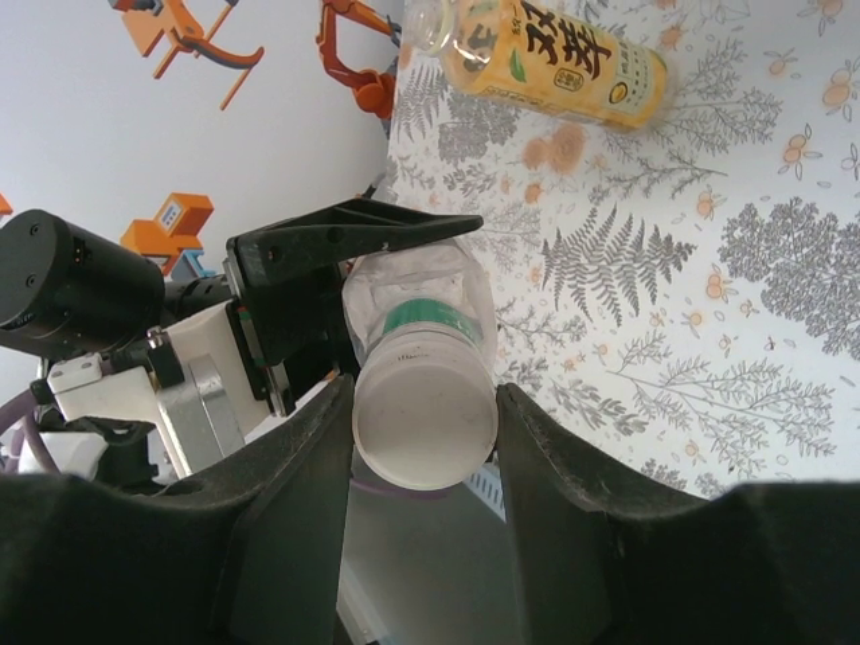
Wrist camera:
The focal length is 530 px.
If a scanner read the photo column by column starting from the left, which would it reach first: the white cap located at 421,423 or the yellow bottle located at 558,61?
the white cap

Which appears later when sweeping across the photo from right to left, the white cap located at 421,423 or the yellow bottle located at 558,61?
the white cap

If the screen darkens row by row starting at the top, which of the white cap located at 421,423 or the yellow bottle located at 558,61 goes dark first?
the yellow bottle

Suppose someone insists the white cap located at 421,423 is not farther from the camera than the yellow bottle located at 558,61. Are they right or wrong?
right

